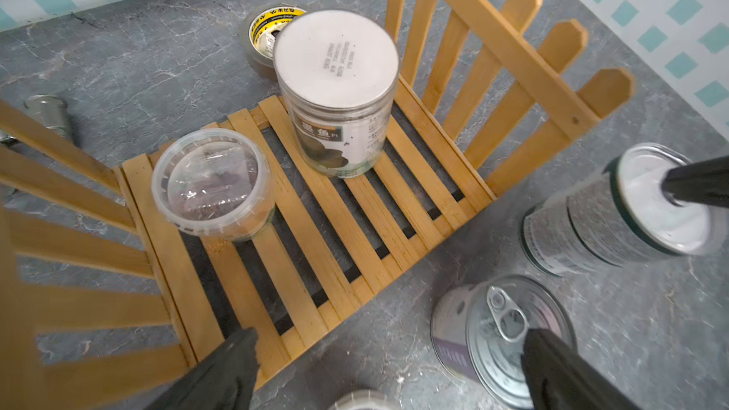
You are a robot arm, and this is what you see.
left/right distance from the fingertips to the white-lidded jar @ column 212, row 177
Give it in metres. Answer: 0.117 m to the left
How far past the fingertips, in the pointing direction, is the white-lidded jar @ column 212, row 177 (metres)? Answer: roughly 0.107 m
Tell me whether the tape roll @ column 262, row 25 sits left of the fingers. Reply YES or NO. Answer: YES
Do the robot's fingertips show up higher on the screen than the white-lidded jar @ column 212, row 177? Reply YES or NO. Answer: NO
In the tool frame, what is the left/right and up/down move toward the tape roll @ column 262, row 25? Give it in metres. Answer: 0.148 m to the left and 0.101 m up
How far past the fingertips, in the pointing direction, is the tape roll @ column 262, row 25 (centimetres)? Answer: roughly 31.5 cm
